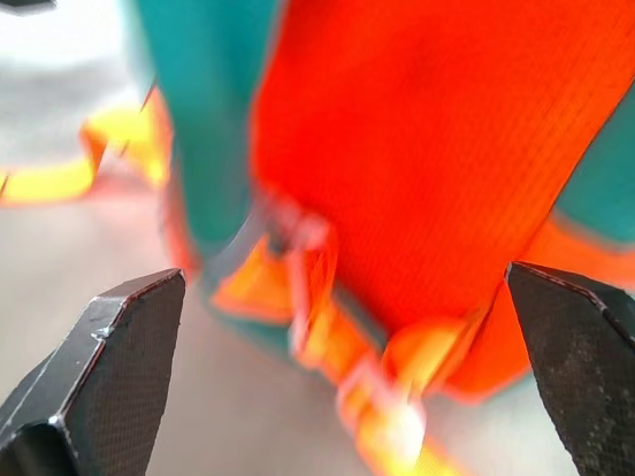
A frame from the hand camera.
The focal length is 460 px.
(1) What's the depth of the spot at pixel (x=12, y=148) in this frame in millimeters? Reply in plain English.
Solution: About 293 millimeters from the camera.
(2) What's the depth of the spot at pixel (x=599, y=394) in this frame in millimeters? Reply in plain English.
Solution: About 73 millimeters from the camera.
(3) What's the depth of the spot at pixel (x=555, y=68) in this frame in millimeters? Reply in plain English.
Solution: About 91 millimeters from the camera.
